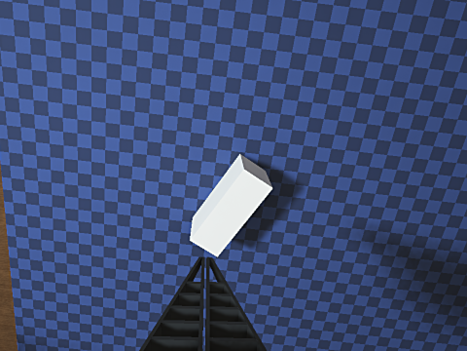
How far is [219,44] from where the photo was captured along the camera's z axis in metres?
0.28

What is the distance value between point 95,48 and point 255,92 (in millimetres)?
136

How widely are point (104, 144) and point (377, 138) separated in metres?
0.24

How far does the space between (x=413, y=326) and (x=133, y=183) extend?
0.33 metres

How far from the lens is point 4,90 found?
28.5 centimetres

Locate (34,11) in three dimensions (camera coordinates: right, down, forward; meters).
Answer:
(-0.158, -0.130, 0.267)

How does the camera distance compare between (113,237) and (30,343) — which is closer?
(113,237)

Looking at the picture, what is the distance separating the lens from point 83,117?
0.975ft

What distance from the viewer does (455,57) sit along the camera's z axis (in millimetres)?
299

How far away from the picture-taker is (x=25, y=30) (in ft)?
0.89

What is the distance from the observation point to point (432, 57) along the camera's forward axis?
298 millimetres

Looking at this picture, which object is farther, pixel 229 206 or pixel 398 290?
pixel 398 290

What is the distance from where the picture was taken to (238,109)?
303 millimetres

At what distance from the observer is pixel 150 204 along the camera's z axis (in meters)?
0.33

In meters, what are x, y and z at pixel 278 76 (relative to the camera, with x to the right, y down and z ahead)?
(0.037, -0.082, 0.296)

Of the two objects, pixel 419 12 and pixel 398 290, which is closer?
pixel 419 12

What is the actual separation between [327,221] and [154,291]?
7.48 inches
